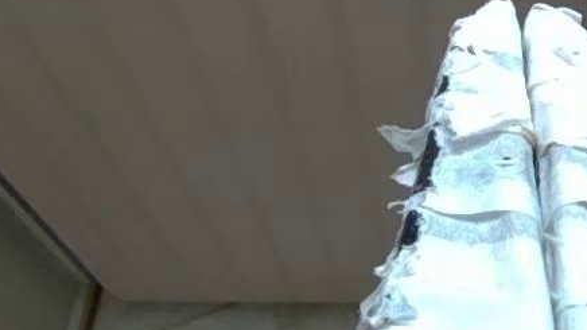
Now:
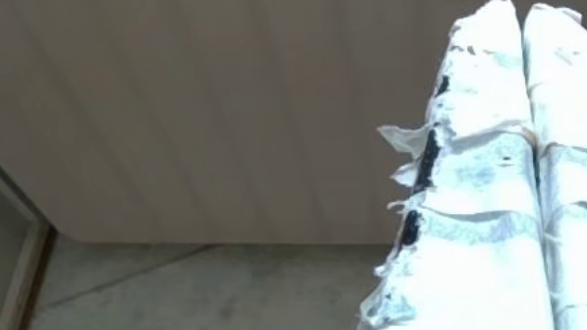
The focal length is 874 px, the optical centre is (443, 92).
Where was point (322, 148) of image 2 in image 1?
[342, 231]
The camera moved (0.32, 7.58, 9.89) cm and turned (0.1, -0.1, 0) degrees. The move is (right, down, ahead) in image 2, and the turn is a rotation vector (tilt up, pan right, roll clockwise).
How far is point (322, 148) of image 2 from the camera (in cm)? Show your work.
In image 1: (342, 231)
Lens distortion: small
With the camera's turn undone = (342, 231) rotated by (-0.1, 0.1, 0) degrees = (344, 233)
Disparity in y = 233 - 148 = 85 px
Pixels from centre = 233 - 92 = 141 px
Depth = (focal length * move down - pixels from centre * move ahead) / disparity = (874 * 7.58 - 141 * 9.89) / 85 = (6624.92 - 1394.49) / 85 = 5230.43 / 85 = 61.5 cm
